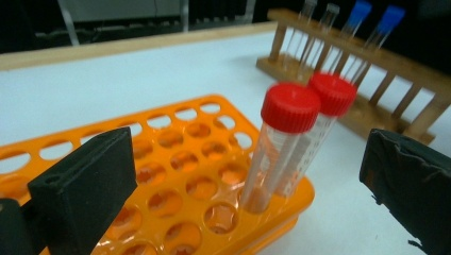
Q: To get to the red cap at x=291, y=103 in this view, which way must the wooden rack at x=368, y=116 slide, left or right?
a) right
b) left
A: b
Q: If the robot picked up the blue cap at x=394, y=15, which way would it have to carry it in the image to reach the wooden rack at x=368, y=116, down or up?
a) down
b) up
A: a
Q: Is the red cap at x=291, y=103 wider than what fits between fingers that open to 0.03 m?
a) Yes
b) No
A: b
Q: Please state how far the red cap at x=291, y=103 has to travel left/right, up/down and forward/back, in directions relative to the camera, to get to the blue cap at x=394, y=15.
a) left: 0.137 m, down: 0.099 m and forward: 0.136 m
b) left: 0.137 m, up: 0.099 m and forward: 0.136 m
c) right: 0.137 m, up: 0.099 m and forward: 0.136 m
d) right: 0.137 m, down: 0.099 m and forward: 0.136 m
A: c
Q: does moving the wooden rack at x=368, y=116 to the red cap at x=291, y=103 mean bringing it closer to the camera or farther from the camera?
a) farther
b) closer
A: b
